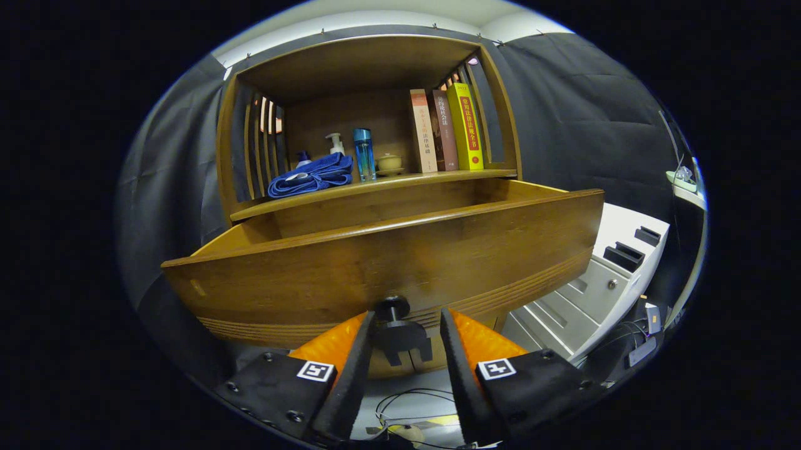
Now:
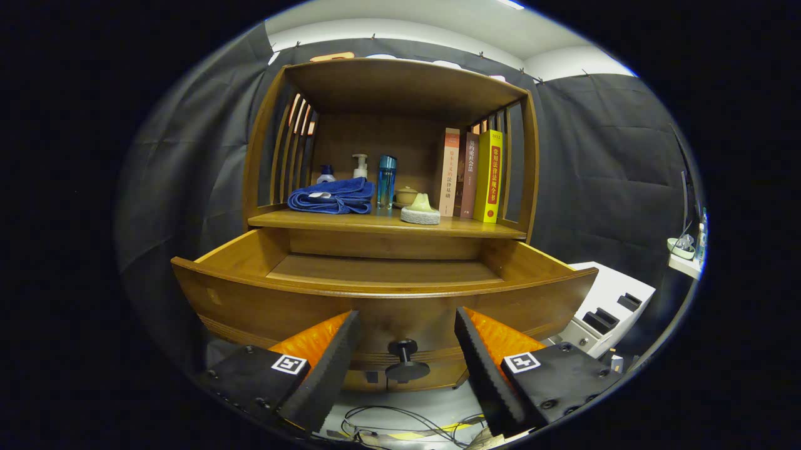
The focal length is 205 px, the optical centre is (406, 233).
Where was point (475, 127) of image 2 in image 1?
[442, 87]
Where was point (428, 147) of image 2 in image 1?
[399, 114]
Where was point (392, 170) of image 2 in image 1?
[367, 141]
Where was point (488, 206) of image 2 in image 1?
[471, 153]
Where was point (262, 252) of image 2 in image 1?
[250, 242]
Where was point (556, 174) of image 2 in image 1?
[538, 123]
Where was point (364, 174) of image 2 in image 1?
[340, 150]
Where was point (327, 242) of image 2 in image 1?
[317, 222]
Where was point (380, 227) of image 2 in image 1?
[358, 188]
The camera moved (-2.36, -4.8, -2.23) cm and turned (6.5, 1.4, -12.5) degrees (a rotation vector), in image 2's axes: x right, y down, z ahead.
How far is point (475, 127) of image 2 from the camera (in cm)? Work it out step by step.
Same point in image 1: (442, 87)
Lens distortion: too large to triangulate
Estimated depth: about 62.2 cm
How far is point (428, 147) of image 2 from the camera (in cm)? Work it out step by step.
Same point in image 1: (399, 114)
Lens distortion: too large to triangulate
Estimated depth: about 65.4 cm
